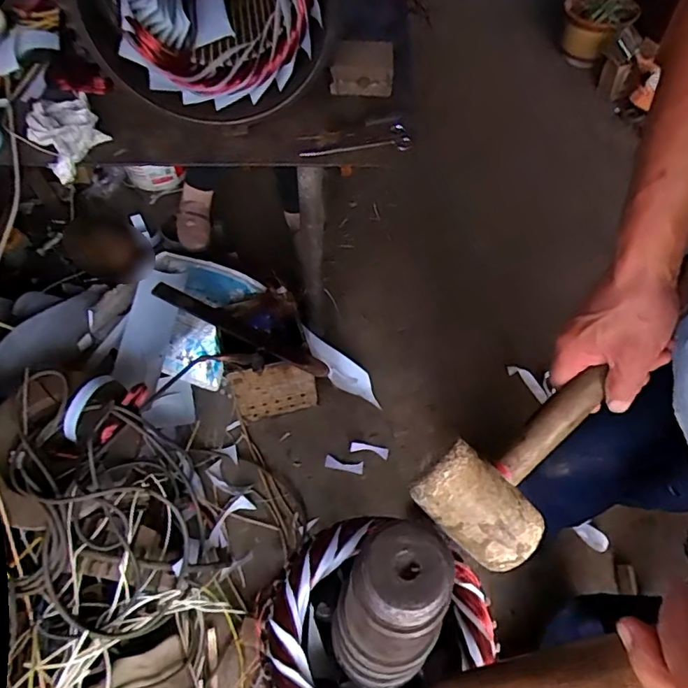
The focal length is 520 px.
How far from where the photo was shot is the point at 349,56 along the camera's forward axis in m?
0.918

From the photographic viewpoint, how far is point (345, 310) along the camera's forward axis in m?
1.442

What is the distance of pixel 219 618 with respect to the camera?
1.037 metres

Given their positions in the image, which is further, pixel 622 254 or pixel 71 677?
pixel 71 677

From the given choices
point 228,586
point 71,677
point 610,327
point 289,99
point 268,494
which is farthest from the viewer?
point 268,494

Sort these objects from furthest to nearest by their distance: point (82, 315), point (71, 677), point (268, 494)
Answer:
point (82, 315) → point (268, 494) → point (71, 677)

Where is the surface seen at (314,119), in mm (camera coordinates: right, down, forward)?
(-48, -374, 871)

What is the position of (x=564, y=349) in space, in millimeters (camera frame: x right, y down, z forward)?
(176, 4, 417)

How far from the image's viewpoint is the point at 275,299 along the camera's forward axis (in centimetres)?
119.3

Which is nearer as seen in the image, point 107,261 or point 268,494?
point 268,494

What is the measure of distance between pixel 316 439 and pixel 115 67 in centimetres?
84.4

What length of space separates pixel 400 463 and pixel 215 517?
1.429ft

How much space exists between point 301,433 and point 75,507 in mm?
505

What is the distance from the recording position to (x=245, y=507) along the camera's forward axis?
1.164 meters

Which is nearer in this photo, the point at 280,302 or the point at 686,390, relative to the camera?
the point at 686,390

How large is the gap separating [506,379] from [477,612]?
2.866 ft

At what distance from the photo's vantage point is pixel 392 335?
142.8 centimetres

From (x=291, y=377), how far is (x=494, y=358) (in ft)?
1.829

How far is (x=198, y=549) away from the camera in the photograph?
1105 millimetres

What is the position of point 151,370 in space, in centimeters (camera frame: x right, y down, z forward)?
(-45.6, 6.2, 123.6)

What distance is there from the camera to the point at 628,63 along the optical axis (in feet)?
5.745

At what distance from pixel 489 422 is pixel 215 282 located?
2.445ft

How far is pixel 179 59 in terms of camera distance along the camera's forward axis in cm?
82.5
